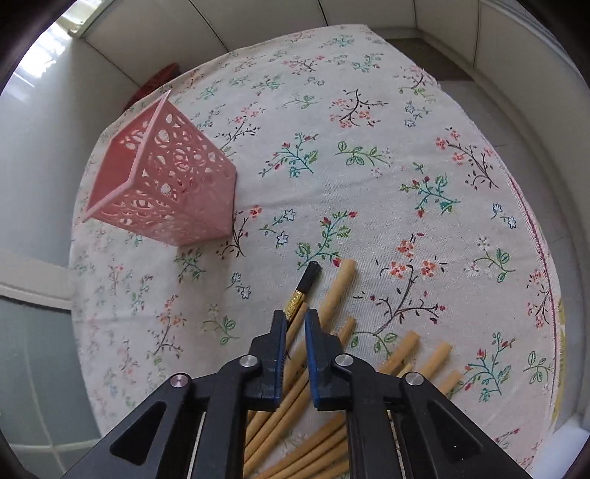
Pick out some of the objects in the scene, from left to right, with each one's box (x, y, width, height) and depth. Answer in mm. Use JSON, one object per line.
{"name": "floral tablecloth", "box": [70, 25, 494, 443], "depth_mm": 159}
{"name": "pink plastic basket", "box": [83, 92, 153, 153], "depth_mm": 103}
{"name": "wooden stick", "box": [244, 317, 112, 146], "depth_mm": 127}
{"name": "wooden stick", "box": [245, 259, 111, 186], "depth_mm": 133}
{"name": "wooden stick", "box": [247, 302, 61, 121], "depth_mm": 137}
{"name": "wooden stick", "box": [254, 412, 92, 67], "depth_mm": 113}
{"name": "wooden stick", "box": [378, 331, 42, 43], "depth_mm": 113}
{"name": "wooden stick", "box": [418, 342, 35, 37], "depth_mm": 104}
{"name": "wooden stick", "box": [438, 370, 25, 25], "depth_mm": 97}

